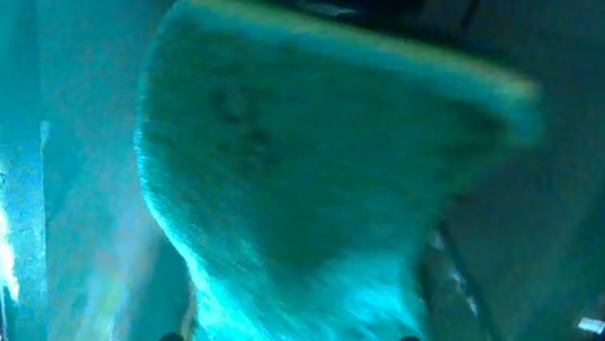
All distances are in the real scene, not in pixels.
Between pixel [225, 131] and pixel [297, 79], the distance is 0.7 inches.
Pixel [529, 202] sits 4.8 inches from the camera.
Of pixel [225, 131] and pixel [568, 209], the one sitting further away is pixel [568, 209].
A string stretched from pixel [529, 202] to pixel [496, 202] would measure 0.3 inches.
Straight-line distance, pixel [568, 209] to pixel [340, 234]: 2.6 inches.
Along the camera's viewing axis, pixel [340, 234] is 3.8 inches out.
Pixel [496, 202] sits 4.8 inches from the camera.
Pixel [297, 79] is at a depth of 3.4 inches.
